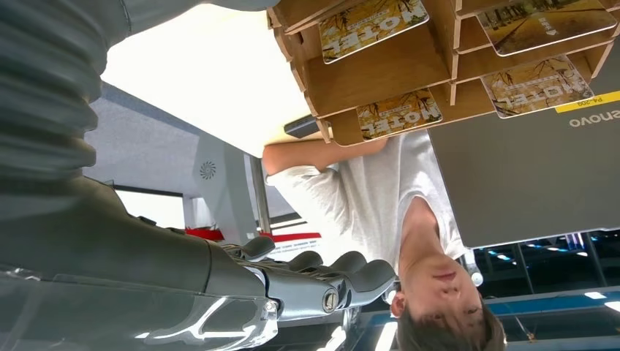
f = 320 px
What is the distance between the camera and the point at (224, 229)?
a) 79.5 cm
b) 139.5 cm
b
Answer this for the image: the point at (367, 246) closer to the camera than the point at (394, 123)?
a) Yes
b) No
b
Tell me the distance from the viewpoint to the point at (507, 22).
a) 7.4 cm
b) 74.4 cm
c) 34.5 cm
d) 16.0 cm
d
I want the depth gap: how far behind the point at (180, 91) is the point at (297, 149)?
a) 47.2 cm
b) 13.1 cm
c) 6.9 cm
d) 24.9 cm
d
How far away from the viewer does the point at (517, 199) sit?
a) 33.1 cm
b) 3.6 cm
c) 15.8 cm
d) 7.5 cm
a
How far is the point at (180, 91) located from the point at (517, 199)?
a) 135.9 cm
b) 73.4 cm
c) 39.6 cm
c
